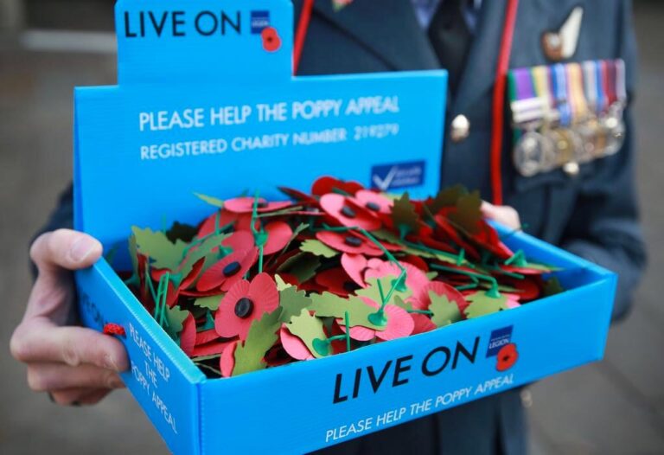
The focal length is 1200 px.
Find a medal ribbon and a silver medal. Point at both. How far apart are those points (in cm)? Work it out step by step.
Medal ribbon: at (561, 93), depth ≈ 100.6 cm
Silver medal: at (530, 154), depth ≈ 99.9 cm
Gap in the image plane ≈ 5.8 cm
Depth gap = 100.6 − 99.9 = 0.7 cm
Total distance = √(gap in the image plane² + depth gap²) = √(5.8² + 0.7²) = 5.8 cm
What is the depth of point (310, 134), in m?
0.845
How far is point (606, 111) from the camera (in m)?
1.034
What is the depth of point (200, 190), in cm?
82.4
